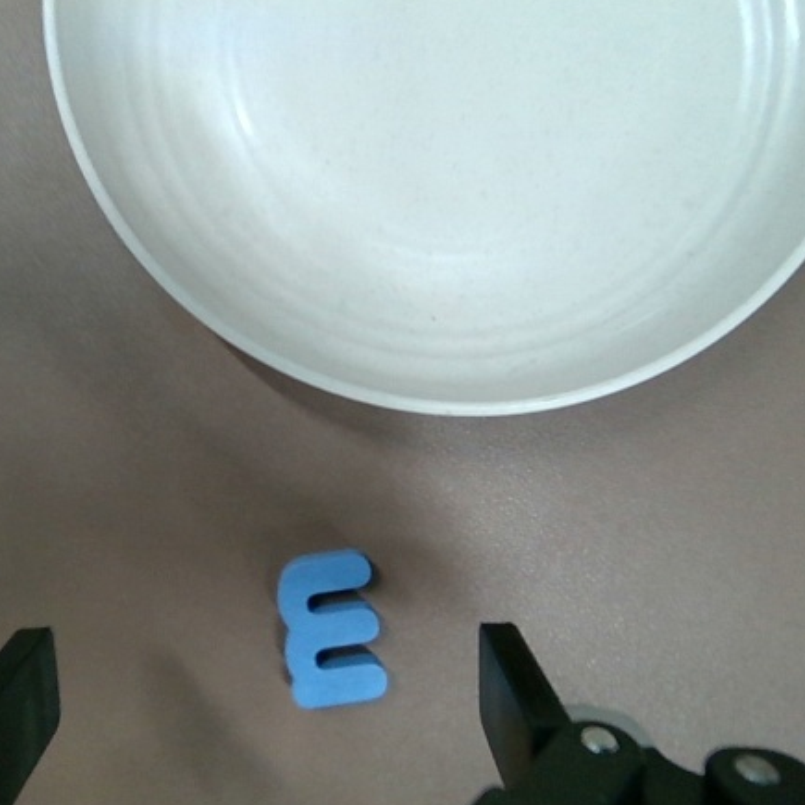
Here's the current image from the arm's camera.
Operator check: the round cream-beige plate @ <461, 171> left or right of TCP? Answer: Right
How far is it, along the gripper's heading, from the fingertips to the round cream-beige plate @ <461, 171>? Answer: Around 33mm
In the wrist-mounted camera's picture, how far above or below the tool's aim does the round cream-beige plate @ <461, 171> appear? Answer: Up by 109mm
